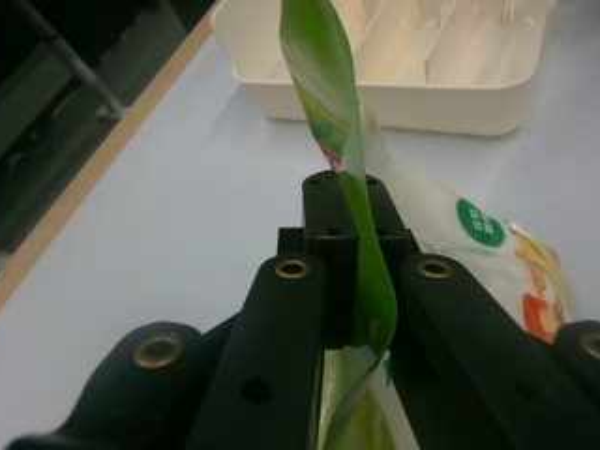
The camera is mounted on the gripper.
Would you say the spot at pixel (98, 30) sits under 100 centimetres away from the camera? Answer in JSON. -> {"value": false}
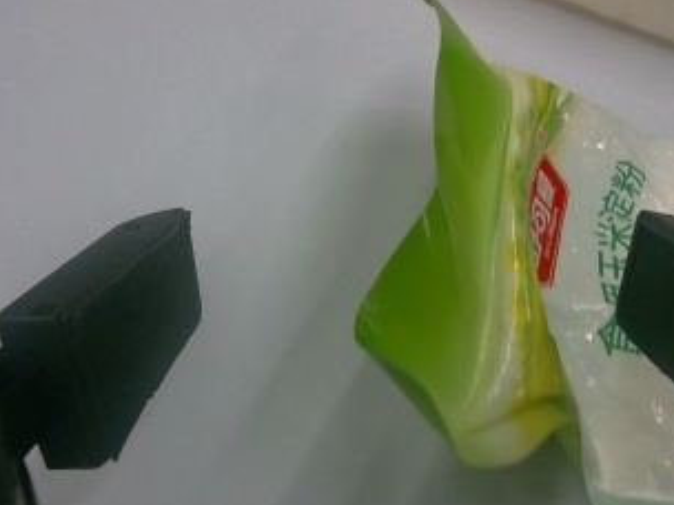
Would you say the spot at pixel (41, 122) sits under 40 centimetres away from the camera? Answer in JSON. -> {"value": true}
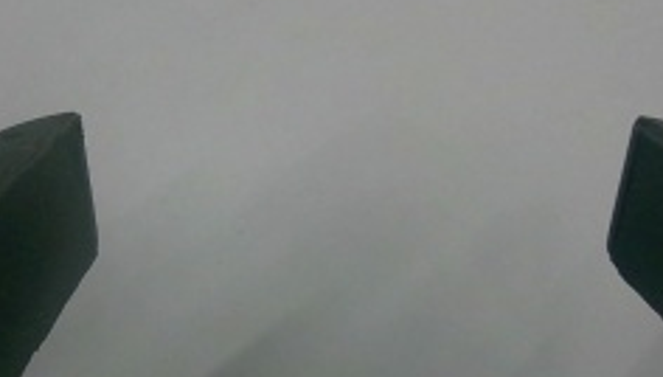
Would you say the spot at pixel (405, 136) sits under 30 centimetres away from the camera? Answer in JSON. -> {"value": true}
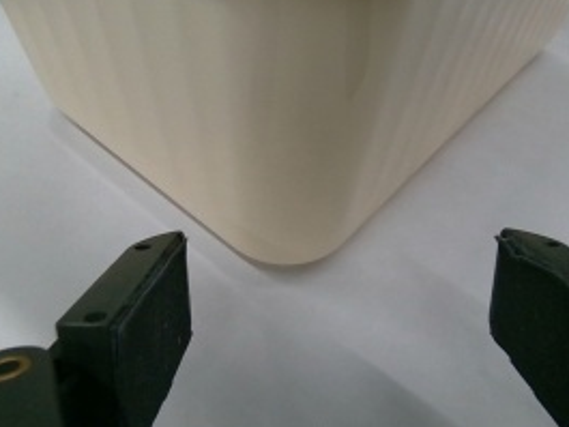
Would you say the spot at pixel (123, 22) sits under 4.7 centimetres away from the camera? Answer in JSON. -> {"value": false}
